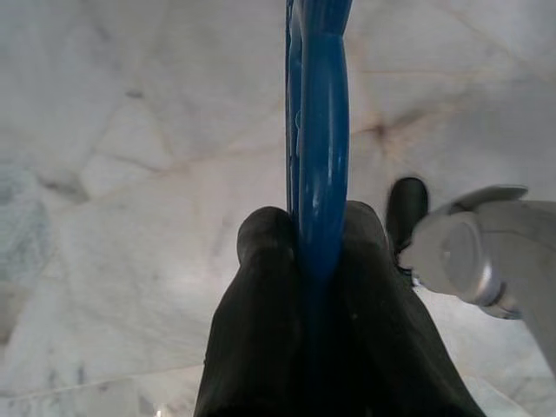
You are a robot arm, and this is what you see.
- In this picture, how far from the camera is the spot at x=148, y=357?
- approx. 0.719 m
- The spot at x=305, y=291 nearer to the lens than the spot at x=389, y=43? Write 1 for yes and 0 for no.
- 1
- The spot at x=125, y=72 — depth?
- approx. 0.649 m
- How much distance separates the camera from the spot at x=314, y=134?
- approx. 0.065 m
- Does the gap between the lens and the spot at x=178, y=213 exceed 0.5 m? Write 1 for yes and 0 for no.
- 1
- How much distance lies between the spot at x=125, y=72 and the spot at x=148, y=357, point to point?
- approx. 0.568 m
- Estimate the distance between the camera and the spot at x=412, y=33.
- approx. 0.575 m
